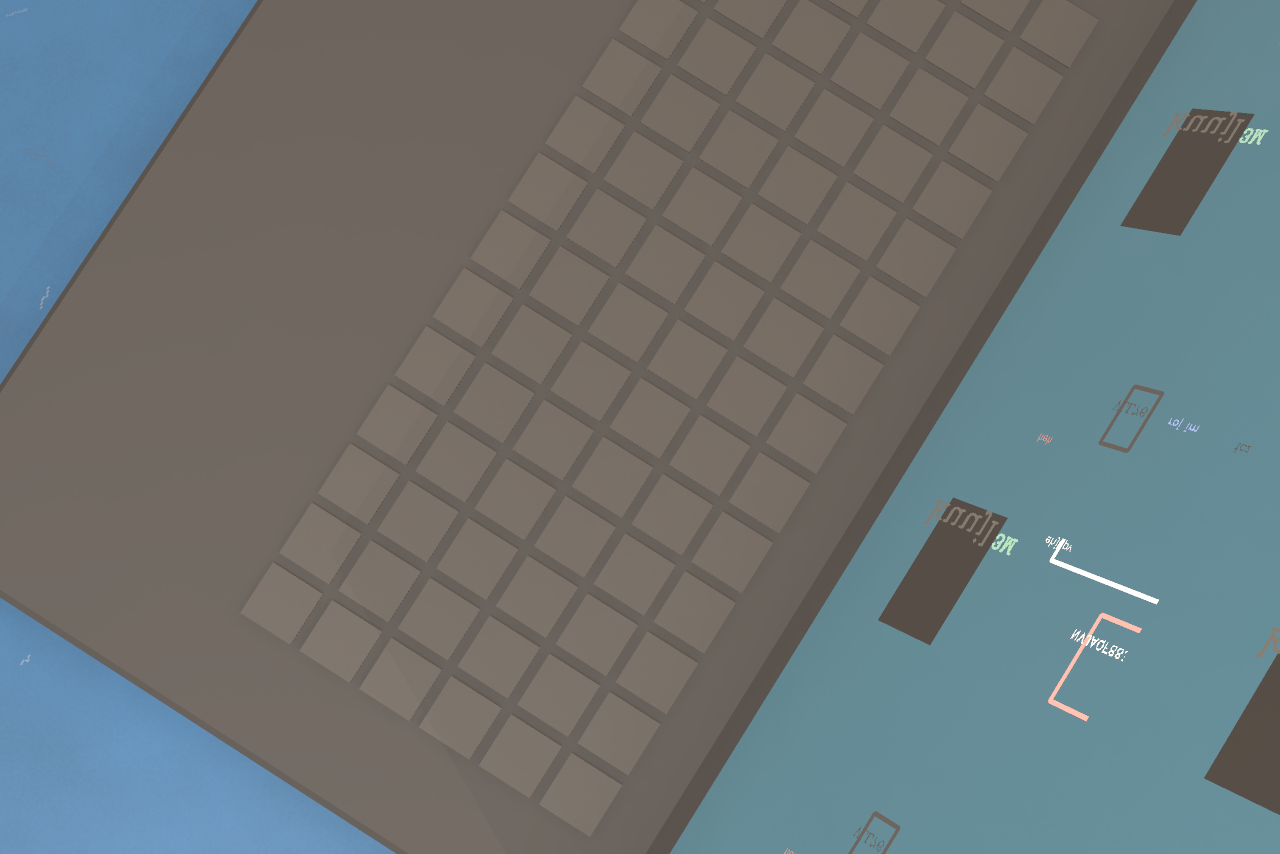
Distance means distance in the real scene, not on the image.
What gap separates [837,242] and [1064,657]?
0.147 meters

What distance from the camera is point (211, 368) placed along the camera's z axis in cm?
57.9

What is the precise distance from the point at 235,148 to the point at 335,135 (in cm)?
2.8

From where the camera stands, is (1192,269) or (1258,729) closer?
(1258,729)

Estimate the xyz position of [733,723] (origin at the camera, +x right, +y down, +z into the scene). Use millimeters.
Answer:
(25, 79, 565)

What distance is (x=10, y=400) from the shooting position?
579mm

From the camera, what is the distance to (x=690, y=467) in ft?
1.885

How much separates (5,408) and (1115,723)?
307 mm

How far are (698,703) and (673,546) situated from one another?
42mm

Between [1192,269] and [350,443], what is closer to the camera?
[1192,269]

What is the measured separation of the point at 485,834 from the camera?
0.564 metres

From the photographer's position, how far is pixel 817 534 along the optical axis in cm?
57.3

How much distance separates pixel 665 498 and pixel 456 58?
0.135 metres

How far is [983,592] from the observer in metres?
0.518

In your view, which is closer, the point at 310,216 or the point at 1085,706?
the point at 1085,706

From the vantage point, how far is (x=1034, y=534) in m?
0.516

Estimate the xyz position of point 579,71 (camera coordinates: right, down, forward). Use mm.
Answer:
(-17, -98, 589)

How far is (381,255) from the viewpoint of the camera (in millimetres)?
583

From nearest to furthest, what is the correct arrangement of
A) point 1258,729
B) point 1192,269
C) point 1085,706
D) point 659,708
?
point 1258,729 → point 1085,706 → point 1192,269 → point 659,708

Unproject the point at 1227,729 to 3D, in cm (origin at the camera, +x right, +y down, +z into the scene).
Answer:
(12.1, 6.3, 44.0)

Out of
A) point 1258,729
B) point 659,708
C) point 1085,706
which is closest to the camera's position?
point 1258,729

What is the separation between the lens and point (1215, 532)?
472mm

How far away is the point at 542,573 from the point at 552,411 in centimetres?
4.4
